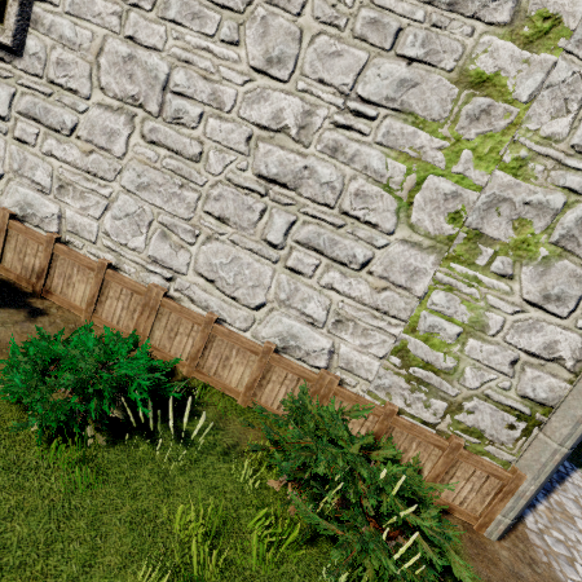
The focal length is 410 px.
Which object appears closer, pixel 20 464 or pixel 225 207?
pixel 20 464

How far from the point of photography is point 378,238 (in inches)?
232

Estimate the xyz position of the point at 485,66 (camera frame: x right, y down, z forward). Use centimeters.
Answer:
(234, -274, 524)

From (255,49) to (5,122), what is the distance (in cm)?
433

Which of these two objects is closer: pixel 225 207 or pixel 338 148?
pixel 338 148

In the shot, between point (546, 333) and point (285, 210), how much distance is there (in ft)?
12.7

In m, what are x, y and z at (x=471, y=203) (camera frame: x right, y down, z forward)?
(2.33, -1.15, 5.62)

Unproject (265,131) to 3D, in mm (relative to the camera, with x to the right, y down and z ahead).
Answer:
(-379, -2261, 5814)

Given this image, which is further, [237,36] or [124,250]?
[124,250]

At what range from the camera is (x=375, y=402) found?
643cm

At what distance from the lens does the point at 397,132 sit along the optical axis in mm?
5558

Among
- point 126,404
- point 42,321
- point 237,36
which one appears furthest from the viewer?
point 42,321

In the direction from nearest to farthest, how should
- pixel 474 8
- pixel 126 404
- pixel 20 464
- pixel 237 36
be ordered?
1. pixel 20 464
2. pixel 126 404
3. pixel 474 8
4. pixel 237 36

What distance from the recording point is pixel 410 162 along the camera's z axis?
18.4 ft

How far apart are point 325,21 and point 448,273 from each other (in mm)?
3695

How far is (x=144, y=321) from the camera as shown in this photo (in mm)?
6555

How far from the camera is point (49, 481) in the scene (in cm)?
398

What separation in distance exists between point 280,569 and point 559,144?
19.1 ft

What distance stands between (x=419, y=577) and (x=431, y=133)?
501 centimetres

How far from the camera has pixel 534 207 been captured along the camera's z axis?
548 cm

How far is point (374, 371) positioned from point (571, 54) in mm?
4608

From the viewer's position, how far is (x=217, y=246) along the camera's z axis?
6317mm

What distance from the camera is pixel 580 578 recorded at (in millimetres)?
6494
